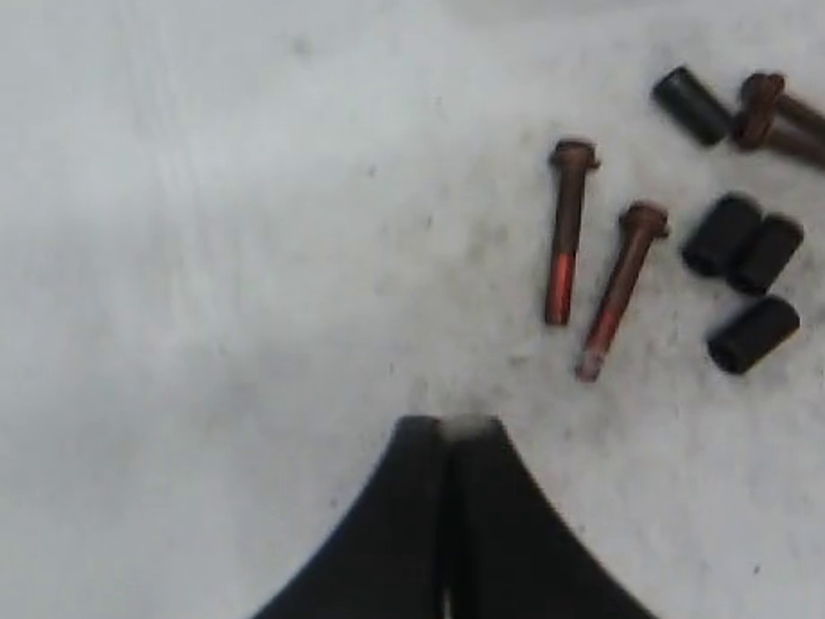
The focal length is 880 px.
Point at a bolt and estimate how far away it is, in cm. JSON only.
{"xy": [642, 223], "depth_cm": 34.4}
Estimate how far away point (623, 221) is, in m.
0.35
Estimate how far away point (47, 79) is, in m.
0.30
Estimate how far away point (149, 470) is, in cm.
27.8
